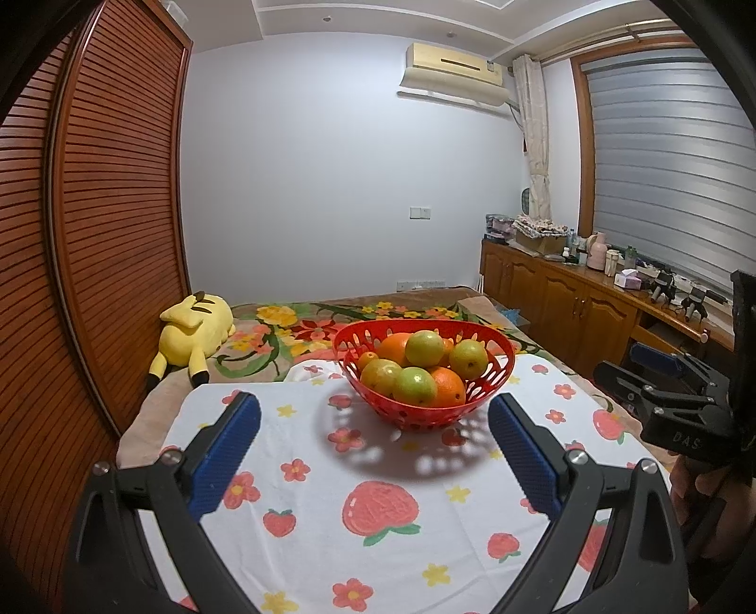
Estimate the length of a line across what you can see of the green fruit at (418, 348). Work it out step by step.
True size ≈ 5.1 cm
Edges: (405, 348), (444, 348)
Apparent size = 444 − 405 = 39 px
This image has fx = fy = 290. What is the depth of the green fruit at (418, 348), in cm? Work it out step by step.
Distance = focal length × true size / apparent size = 290 × 5.1 / 39 = 37.9 cm
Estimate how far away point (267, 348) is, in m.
1.10
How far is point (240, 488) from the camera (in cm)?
26.1
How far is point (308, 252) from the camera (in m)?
2.14
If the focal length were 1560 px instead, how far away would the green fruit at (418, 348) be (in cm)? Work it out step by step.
Distance = focal length × true size / apparent size = 1560 × 5.1 / 39 = 204.0 cm
